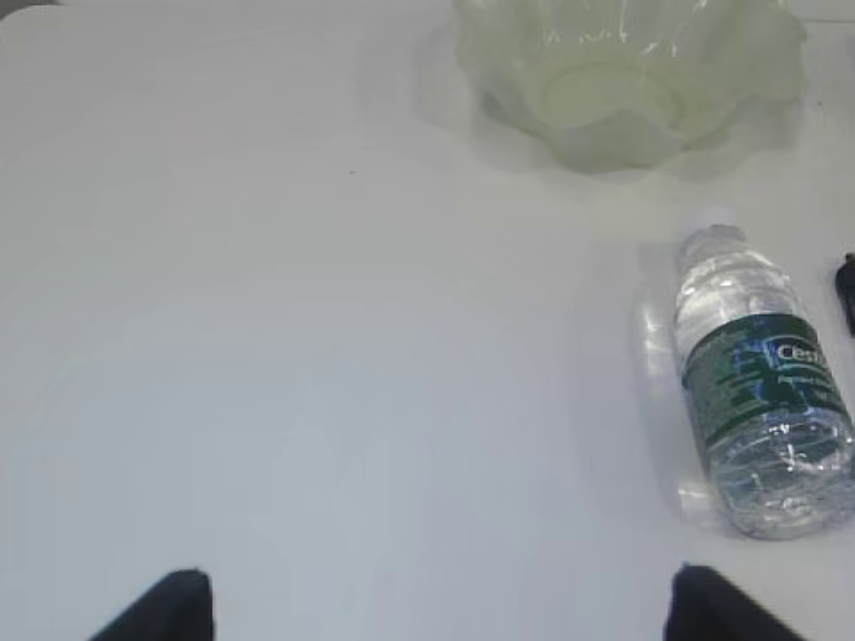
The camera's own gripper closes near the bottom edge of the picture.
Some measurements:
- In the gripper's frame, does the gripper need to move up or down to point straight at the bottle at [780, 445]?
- To aim directly at the bottle at [780, 445], the end effector must shift, in its own frame, down.
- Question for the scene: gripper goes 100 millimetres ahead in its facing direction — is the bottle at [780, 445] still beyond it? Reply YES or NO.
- YES
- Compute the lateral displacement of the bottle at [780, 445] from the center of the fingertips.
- The arm's lateral step to align the jaws with the bottle at [780, 445] is 139 millimetres to the right.
